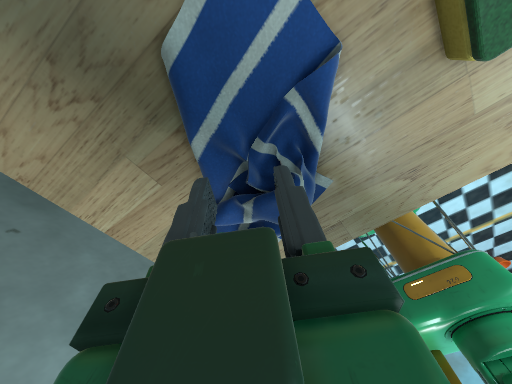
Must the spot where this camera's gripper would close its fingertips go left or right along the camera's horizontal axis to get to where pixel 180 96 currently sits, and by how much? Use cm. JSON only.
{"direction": "left", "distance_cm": 5.0}

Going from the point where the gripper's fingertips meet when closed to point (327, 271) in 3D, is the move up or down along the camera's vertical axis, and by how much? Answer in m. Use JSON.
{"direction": "down", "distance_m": 0.028}

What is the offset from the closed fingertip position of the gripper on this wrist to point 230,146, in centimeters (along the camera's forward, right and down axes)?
(3.0, -1.4, -3.7)

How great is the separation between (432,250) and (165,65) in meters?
0.886

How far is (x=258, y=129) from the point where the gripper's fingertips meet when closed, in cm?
6.4

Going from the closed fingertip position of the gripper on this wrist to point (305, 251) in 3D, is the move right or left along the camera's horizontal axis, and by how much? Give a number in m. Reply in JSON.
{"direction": "right", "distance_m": 0.029}

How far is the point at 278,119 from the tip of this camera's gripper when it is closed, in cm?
6.7

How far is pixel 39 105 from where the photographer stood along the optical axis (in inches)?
6.86

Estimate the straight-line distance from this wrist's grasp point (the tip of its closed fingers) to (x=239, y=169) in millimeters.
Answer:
57

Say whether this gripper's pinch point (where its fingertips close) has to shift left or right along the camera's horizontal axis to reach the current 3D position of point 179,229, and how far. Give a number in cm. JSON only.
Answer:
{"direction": "left", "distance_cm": 3.0}

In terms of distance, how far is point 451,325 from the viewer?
0.529 m

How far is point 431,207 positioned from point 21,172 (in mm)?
1913

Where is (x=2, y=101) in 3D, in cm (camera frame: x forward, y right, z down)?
(17.1, -20.6, -7.4)

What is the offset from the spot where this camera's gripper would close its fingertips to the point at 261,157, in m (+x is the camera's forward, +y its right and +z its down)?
(0.041, 0.014, -0.029)

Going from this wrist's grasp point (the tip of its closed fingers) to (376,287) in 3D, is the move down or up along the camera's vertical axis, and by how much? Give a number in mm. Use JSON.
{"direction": "down", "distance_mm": 31}

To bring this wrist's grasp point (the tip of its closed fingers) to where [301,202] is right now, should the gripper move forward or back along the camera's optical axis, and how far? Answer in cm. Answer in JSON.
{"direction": "back", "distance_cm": 4.7}

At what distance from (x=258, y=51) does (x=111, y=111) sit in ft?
0.431

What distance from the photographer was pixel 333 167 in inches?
8.56

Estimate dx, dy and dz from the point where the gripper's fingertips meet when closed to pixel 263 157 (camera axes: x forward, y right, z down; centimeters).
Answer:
(4.2, 1.6, -2.9)

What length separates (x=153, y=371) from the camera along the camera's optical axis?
0.033 meters
